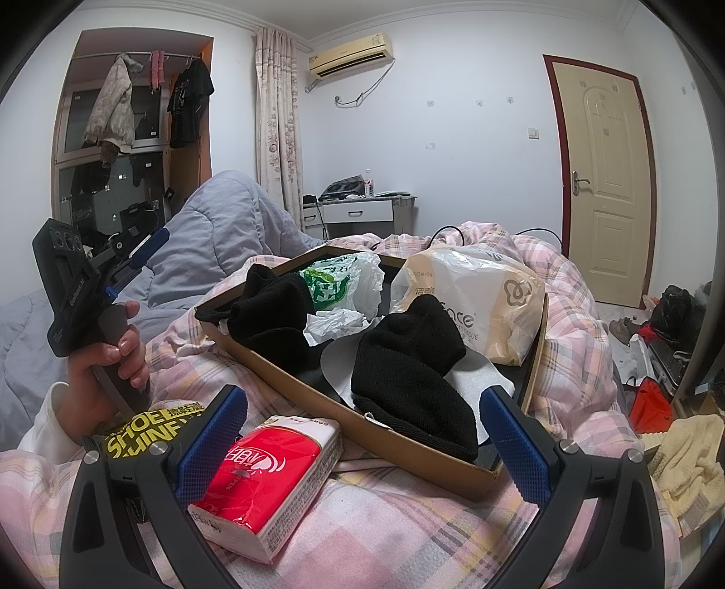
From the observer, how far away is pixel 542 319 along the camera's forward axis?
0.690 feet

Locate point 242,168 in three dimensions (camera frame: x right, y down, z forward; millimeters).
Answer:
(-869, -1057, 1744)

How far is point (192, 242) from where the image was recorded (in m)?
0.505

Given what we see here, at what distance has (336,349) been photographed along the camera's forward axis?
230mm

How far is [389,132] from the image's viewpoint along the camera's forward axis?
2.023 metres

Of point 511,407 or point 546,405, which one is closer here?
point 511,407

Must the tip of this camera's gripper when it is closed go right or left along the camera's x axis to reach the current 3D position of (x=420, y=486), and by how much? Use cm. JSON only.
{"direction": "right", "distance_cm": 3.2}

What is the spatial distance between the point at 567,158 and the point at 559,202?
363mm

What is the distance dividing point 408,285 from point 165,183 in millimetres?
2419

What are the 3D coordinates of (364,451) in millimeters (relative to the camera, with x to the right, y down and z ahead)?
(3, 87, 157)

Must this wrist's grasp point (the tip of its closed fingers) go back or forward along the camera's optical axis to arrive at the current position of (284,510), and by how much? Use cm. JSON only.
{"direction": "back", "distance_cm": 3.6}

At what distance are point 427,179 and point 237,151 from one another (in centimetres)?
150.2

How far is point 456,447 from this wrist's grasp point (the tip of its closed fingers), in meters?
0.060

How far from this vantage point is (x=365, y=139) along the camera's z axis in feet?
7.014

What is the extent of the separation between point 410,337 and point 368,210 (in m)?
1.885

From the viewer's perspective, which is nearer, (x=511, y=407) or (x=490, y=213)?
(x=511, y=407)

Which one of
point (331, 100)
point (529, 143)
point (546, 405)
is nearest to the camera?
point (546, 405)

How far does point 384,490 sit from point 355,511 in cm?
2.8

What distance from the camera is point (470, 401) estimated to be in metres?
0.175

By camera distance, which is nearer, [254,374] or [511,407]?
[511,407]

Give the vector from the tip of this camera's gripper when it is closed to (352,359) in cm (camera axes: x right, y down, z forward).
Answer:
(-0.7, 0.4, 9.9)

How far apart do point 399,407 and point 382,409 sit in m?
0.011

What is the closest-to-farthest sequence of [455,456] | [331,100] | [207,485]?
[207,485] → [455,456] → [331,100]

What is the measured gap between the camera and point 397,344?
0.209 m

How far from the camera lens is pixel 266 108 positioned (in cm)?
163.2

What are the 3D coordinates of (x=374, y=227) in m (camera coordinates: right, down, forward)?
(0.112, -0.632, 2.053)

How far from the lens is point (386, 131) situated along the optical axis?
79.83 inches
